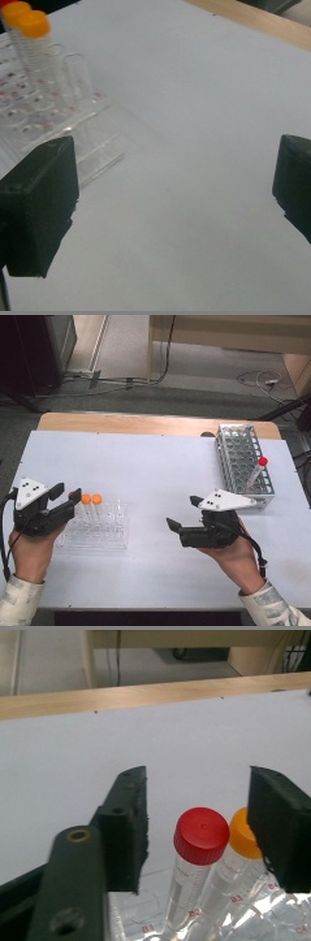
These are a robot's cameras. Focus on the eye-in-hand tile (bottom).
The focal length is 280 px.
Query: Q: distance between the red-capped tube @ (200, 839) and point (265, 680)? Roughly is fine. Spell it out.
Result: Fifty-four centimetres.
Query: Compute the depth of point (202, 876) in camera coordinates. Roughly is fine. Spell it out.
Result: Twelve centimetres.
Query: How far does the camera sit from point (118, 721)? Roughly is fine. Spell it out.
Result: Thirty-eight centimetres.
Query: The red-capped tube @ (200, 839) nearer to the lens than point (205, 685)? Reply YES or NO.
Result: YES.
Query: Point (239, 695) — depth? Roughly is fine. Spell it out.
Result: Forty-five centimetres.
